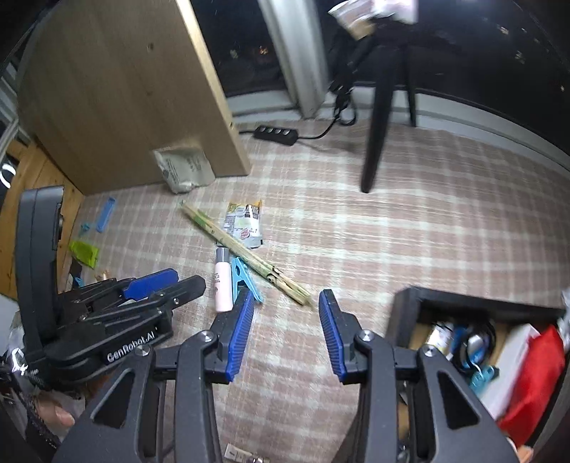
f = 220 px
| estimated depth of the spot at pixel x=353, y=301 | 7.9 inches |
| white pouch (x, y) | x=183, y=169 |
